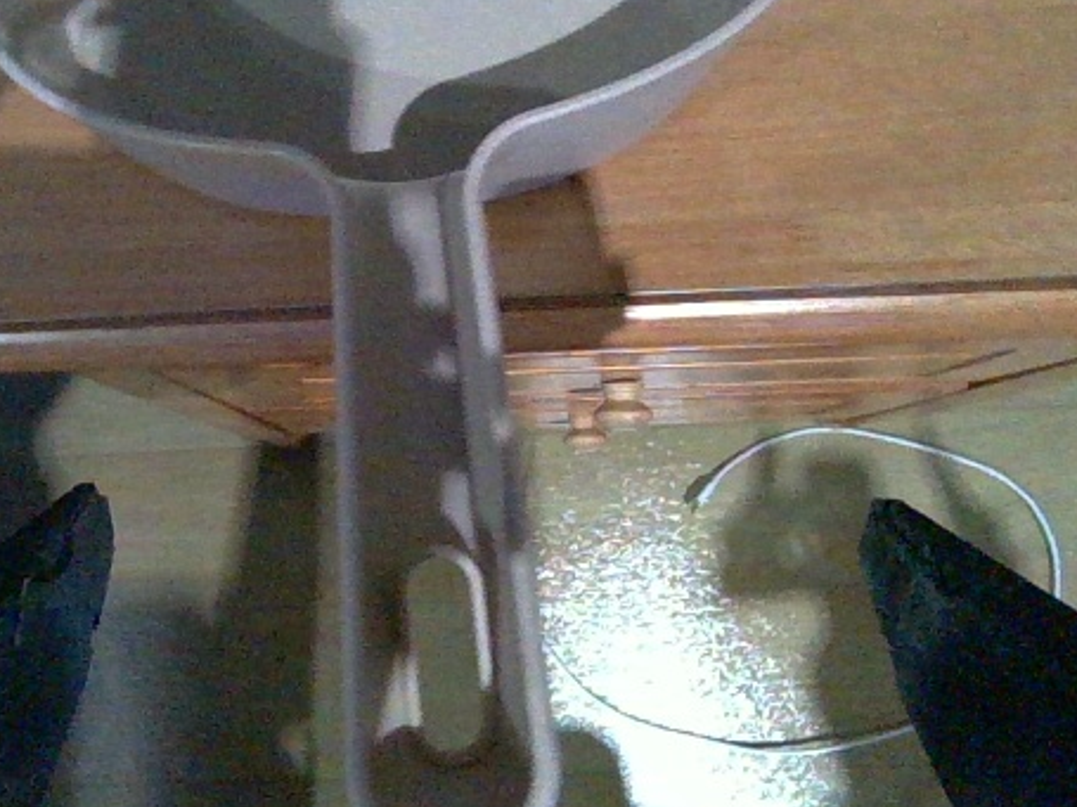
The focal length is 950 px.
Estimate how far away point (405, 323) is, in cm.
17.9
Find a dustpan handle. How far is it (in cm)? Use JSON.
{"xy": [458, 798], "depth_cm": 14.2}
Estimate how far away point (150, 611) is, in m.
0.724
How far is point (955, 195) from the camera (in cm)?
25.3
